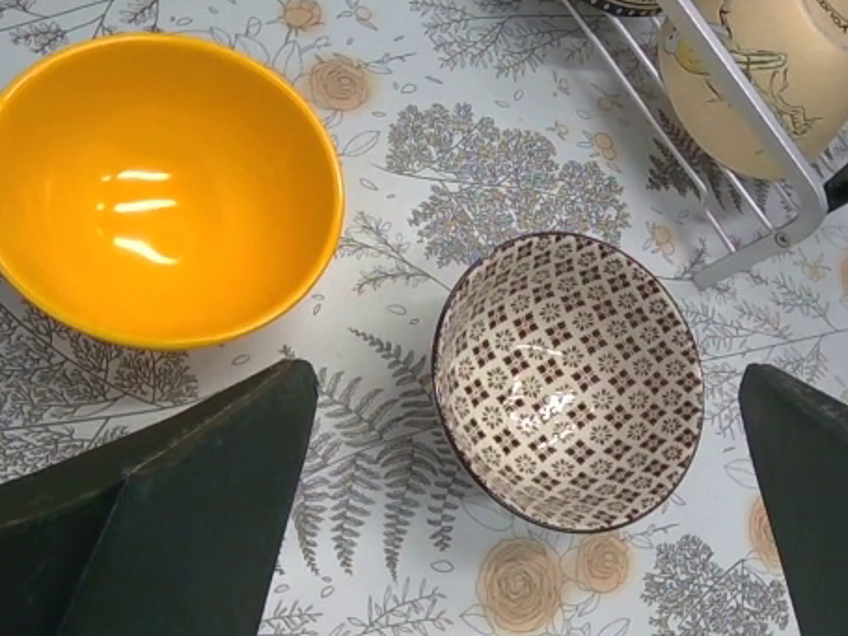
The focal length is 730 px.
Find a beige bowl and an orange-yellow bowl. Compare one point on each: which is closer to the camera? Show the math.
Beige bowl: pixel (567, 368), depth ≈ 33.3 cm
Orange-yellow bowl: pixel (157, 193), depth ≈ 27.1 cm
Comparison: 27.1 < 33.3
Closer: orange-yellow bowl
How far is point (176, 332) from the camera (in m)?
0.245
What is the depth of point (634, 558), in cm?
33.4
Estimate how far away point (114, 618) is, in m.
0.080
